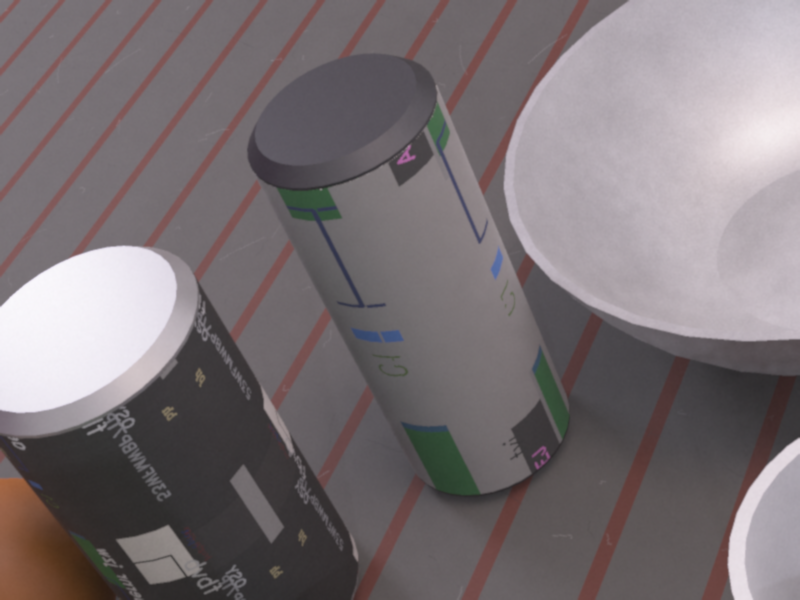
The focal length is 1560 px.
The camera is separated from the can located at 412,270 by 408 millimetres.
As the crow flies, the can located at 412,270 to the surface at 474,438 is 66 millimetres.
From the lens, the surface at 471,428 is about 448 millimetres away.
